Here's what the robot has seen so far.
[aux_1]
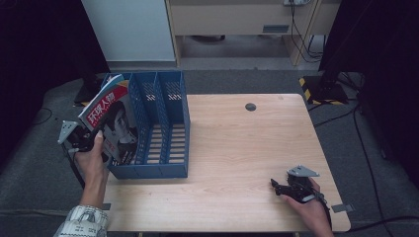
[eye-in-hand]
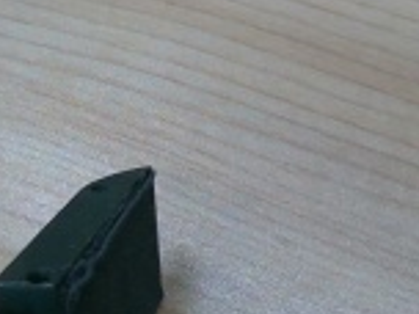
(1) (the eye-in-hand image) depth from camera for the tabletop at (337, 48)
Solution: 13.0 centimeters
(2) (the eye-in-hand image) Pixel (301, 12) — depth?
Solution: 13.7 centimeters
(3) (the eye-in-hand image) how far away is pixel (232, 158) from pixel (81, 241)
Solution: 5.2 centimeters
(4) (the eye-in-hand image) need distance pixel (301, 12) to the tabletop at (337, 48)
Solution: 1.3 centimeters
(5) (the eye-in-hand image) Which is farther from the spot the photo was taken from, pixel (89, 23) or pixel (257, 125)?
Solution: pixel (89, 23)
